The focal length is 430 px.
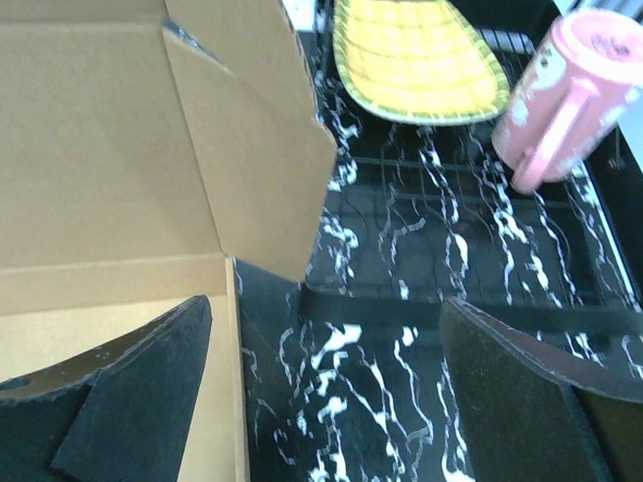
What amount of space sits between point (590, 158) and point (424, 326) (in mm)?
259

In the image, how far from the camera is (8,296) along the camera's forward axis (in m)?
0.28

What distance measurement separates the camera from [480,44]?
446 millimetres

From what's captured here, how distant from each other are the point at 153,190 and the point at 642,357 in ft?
1.28

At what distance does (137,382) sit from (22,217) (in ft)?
0.54

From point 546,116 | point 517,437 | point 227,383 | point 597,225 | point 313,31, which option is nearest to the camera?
point 517,437

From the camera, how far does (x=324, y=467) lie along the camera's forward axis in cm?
28.0

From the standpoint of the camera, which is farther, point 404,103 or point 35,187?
point 404,103

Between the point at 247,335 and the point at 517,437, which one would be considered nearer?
the point at 517,437

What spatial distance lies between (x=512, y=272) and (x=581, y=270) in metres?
0.07

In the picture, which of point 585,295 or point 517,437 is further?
point 585,295

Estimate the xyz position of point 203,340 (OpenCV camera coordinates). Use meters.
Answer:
(-0.039, 0.033, 0.141)

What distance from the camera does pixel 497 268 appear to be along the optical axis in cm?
36.8

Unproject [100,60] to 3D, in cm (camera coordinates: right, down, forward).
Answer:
(-7.4, -6.1, 14.4)

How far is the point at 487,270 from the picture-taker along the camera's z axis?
0.37 meters

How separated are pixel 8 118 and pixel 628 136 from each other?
52.2 cm

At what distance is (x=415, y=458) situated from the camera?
28.8 cm

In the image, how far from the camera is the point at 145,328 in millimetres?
114

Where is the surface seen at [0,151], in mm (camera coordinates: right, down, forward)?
(-130, -36, 174)

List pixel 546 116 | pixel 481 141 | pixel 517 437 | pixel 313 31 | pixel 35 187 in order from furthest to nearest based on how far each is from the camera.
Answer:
pixel 313 31
pixel 481 141
pixel 546 116
pixel 35 187
pixel 517 437

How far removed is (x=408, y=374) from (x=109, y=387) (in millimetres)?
267

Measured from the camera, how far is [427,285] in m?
0.35

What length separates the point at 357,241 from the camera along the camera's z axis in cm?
36.8
